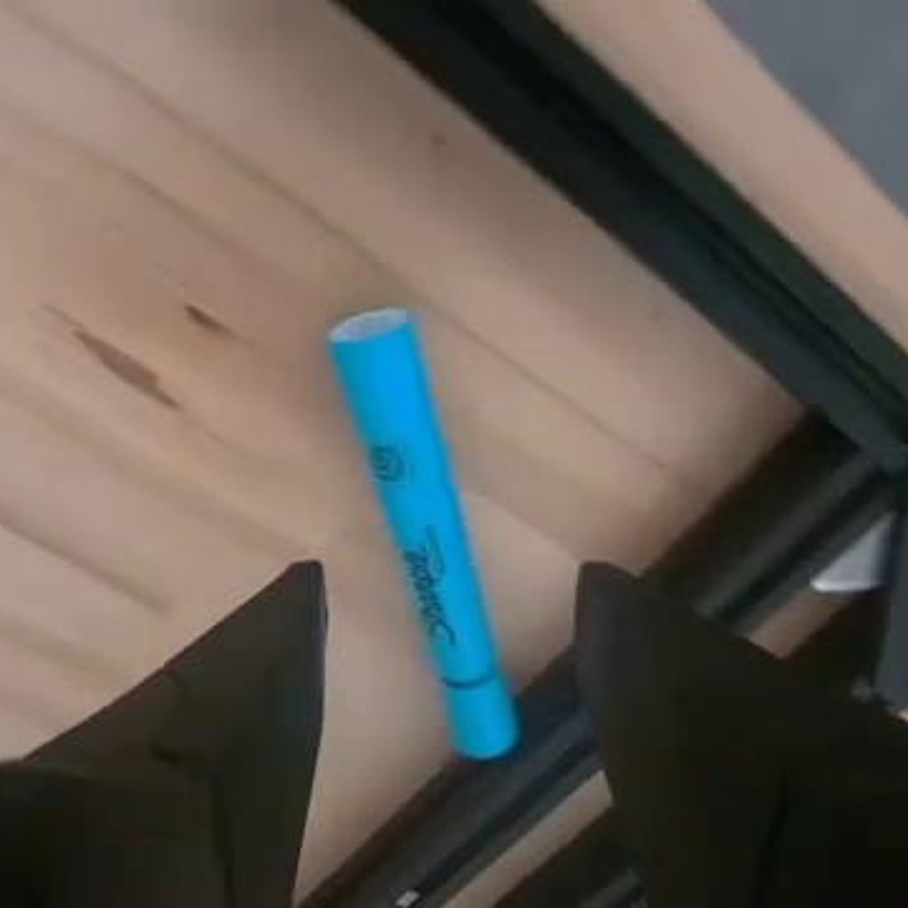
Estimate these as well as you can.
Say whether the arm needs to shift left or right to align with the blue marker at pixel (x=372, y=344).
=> left
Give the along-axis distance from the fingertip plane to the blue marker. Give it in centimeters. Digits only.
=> 6.1
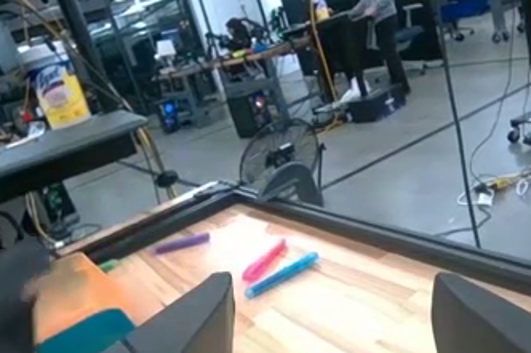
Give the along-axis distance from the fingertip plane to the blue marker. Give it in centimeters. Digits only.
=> 40.2
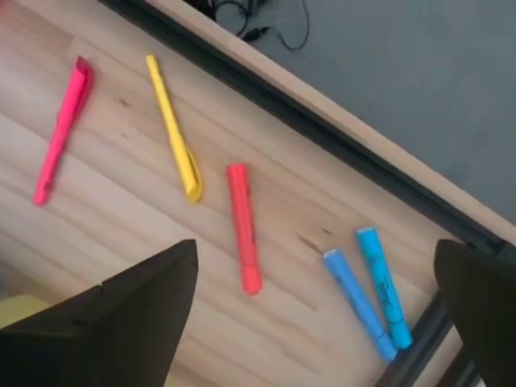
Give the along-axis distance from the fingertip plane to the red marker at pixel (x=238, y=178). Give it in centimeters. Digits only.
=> 20.0
